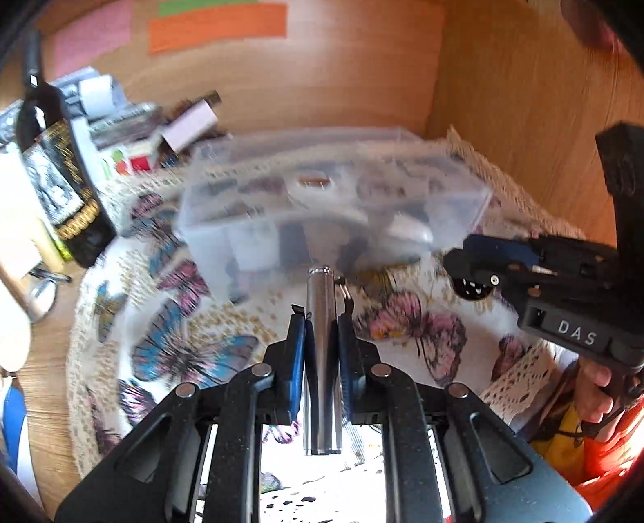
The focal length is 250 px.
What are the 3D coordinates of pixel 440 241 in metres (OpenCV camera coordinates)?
(0.114, -0.019, 0.222)

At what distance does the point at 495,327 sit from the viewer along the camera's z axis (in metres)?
0.170

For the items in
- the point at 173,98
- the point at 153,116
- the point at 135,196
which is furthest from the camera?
the point at 173,98

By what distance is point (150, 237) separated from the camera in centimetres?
21.4

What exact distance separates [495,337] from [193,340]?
23.2 centimetres

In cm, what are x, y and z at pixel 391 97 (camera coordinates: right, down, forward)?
(13.4, -31.4, 39.3)

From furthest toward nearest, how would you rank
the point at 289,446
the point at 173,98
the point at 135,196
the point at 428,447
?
the point at 173,98
the point at 135,196
the point at 289,446
the point at 428,447

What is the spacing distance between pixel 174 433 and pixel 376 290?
0.173 meters

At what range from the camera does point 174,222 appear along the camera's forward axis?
0.763 feet

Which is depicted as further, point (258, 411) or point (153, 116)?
point (153, 116)

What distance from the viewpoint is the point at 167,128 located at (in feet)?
0.785

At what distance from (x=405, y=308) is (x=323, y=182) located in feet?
0.454

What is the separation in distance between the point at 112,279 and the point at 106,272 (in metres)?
0.016

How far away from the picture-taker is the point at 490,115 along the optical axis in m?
0.304

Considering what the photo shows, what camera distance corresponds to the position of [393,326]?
0.173 meters

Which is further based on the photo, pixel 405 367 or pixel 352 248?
pixel 352 248

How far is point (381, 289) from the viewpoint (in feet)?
0.646

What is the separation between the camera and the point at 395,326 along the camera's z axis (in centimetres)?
17.3

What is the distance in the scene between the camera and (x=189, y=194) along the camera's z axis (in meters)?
0.154

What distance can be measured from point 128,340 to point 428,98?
60.8cm

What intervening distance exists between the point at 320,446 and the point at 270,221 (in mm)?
116

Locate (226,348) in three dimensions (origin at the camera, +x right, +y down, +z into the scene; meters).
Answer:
(-0.064, 0.059, 0.153)
